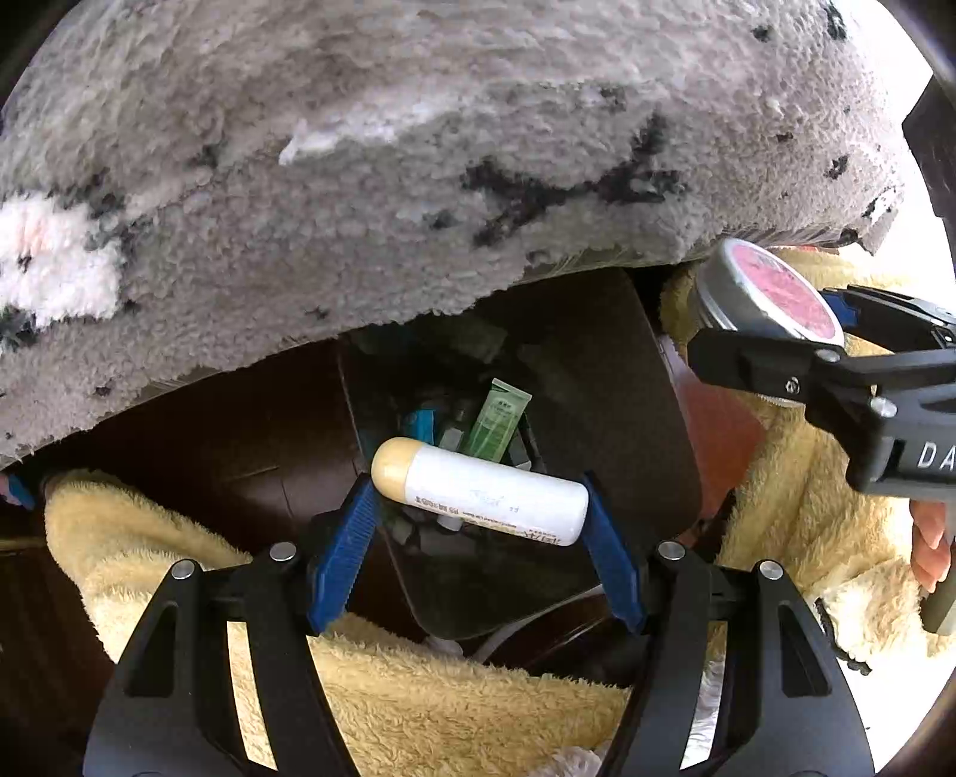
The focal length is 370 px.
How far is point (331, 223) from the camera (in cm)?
8.7
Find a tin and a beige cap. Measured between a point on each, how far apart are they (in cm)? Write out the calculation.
Tin: pixel (771, 293), depth ≈ 9.2 cm
Beige cap: pixel (395, 468), depth ≈ 10.6 cm
Difference across the image ≈ 13.5 cm
Depth difference = 10.6 - 9.2 = 1.4 cm
Distance = √(difference across the image² + depth difference²) = √(13.5² + 1.4²) = 13.6 cm
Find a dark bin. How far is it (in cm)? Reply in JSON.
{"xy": [604, 383], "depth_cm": 23.2}
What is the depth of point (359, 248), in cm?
10.2
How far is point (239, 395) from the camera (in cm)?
32.6
